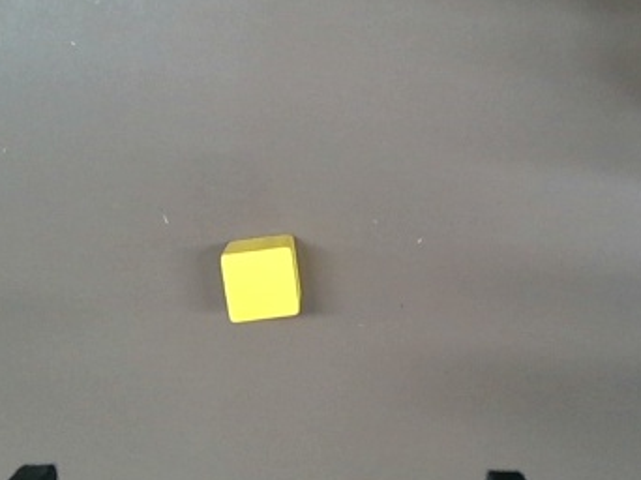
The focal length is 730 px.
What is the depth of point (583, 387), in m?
0.56
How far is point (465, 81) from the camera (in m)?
0.52
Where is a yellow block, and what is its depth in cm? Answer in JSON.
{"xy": [261, 282], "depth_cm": 50.4}
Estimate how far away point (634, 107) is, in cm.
52.3
